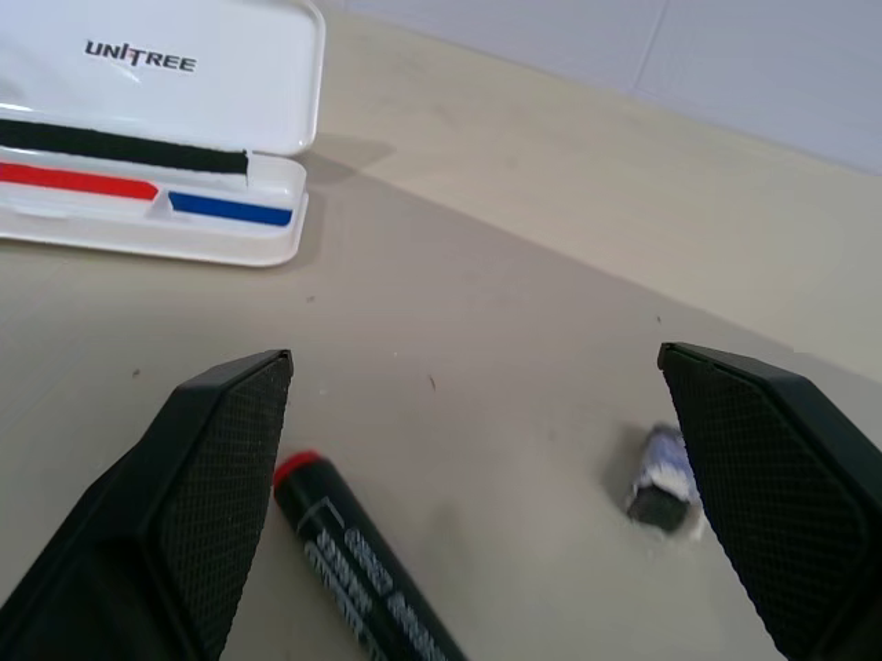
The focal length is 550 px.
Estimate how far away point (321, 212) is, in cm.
29.5
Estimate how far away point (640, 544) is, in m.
0.168
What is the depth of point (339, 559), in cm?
13.9
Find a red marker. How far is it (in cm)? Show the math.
Location: (361, 570)
Endpoints: (329, 591), (391, 549)
Apparent size = √((391 - 329)² + (591 - 549)²) = 75 px
Actual size ≈ 1.8 cm
Depth = focal length × actual size / apparent size = 550 × 1.8 / 75 = 13.2 cm
